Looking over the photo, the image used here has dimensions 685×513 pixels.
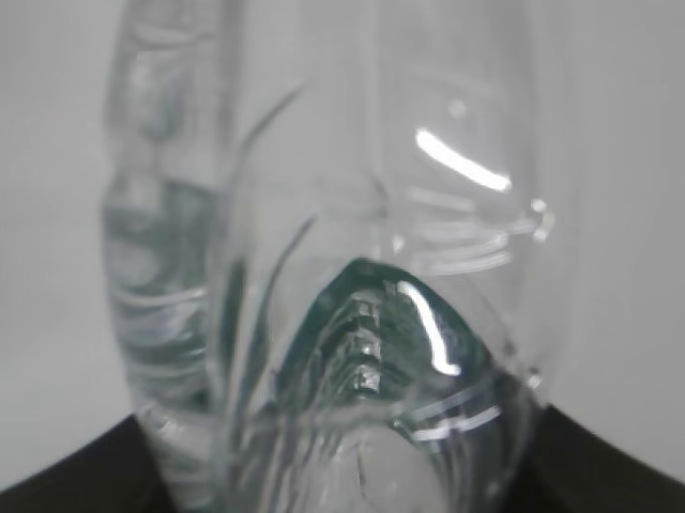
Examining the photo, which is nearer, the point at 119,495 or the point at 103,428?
the point at 119,495

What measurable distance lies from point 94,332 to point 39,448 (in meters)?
0.06

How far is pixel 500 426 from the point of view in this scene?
84mm

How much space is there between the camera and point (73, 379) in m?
0.29

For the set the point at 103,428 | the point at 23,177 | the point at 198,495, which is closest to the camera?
the point at 198,495

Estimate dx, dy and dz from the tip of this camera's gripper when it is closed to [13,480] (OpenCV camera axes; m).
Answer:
(-0.159, 0.092, 0.134)

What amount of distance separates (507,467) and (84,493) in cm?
5.6

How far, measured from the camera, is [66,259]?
266 millimetres

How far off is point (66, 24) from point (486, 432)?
0.827 ft

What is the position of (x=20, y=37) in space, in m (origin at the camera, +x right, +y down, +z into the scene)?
(-0.136, -0.084, 0.221)

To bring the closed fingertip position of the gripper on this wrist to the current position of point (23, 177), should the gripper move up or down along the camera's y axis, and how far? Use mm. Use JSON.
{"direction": "up", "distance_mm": 52}

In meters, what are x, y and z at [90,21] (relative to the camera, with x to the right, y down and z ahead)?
(-0.123, -0.104, 0.255)

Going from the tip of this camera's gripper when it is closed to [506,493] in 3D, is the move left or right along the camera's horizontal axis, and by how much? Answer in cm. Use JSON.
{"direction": "right", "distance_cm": 2.5}

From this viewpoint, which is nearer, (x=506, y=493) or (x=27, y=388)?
(x=506, y=493)

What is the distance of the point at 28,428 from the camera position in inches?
10.24

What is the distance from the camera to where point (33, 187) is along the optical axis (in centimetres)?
24.1

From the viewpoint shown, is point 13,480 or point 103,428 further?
point 103,428

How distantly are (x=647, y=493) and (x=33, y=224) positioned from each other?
10.15 inches

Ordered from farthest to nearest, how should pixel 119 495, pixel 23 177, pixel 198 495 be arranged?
pixel 23 177
pixel 198 495
pixel 119 495

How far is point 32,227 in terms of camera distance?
24.3cm

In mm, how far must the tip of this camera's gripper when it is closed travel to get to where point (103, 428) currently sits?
258

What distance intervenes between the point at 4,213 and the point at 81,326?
8.1 centimetres

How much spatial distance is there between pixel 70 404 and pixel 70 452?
2.9cm

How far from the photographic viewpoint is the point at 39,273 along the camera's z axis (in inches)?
9.90

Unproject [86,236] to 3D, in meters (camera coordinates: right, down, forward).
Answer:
(-0.135, 0.000, 0.277)

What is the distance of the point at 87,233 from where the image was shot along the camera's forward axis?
0.28 meters

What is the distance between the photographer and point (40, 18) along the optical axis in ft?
0.75
